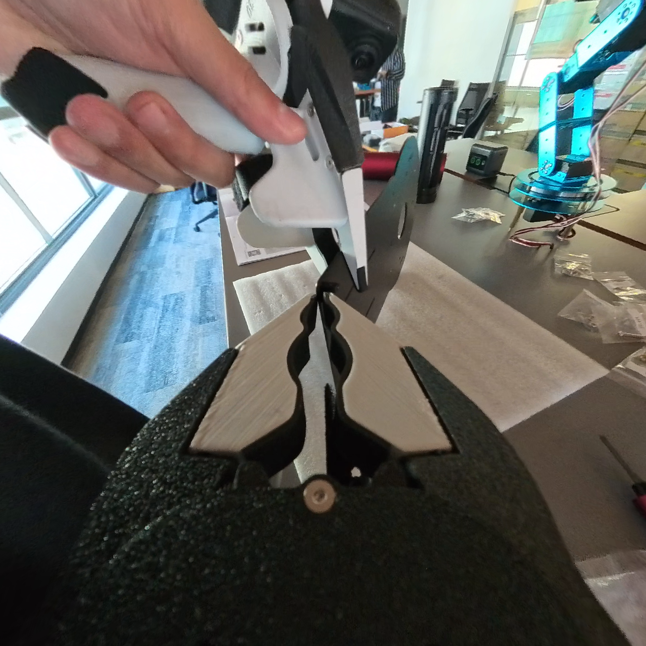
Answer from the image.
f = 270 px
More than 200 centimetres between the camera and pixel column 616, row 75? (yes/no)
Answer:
Yes.
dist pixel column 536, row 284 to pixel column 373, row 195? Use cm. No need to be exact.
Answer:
Approximately 39 centimetres.
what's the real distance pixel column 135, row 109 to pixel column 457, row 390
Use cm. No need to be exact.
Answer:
Approximately 16 centimetres.
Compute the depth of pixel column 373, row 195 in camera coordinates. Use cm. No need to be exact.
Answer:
Approximately 61 centimetres.
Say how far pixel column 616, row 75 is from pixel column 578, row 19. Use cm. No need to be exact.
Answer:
Approximately 91 centimetres.
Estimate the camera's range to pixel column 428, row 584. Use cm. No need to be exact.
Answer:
Approximately 4 centimetres.
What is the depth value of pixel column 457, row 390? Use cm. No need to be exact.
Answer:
Approximately 8 centimetres.
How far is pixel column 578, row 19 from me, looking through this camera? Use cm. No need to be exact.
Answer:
Approximately 321 centimetres.
